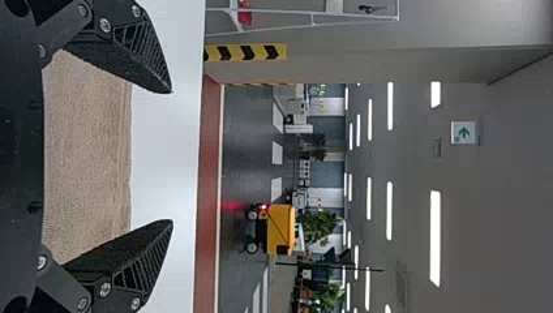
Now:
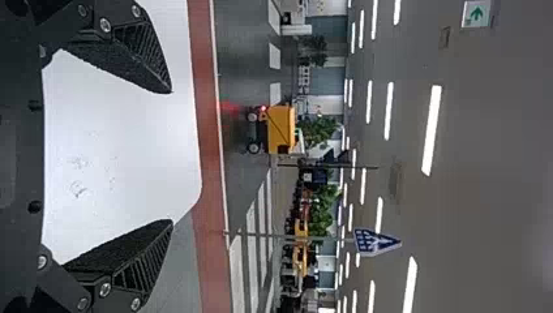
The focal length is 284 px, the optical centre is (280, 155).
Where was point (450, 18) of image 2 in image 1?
[440, 131]
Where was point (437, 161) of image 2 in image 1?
[445, 271]
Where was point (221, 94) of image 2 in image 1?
[222, 194]
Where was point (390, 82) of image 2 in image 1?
[389, 182]
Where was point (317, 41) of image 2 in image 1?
[317, 138]
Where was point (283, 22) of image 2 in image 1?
[286, 122]
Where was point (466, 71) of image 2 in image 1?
[462, 180]
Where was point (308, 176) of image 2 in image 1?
[307, 273]
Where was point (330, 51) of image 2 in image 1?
[329, 147]
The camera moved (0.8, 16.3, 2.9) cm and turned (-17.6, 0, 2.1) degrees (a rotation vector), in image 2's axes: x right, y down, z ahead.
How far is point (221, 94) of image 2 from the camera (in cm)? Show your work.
In image 1: (222, 194)
Lens distortion: small
Corrected for the turn = (222, 194) rotated by (17.6, 0, -2.1) degrees = (222, 108)
Shift in y = 108 - 94 = 14 px
Pixels from centre = 108 - 155 = -47 px
Depth = (focal length * move down - pixels from centre * move ahead) / shift = (284 * 16.3 - (-47) * 2.9) / 14 = (4629.2 - (-136.3)) / 14 = 4765.5 / 14 = 340.4 cm
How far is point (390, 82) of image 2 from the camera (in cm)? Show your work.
In image 1: (389, 182)
Lens distortion: small
Corrected for the turn = (389, 182) rotated by (17.6, 0, -2.1) degrees = (391, 90)
Shift in y = 90 - 82 = 8 px, too small to triangulate
Depth by eye ≈ 621.3 cm
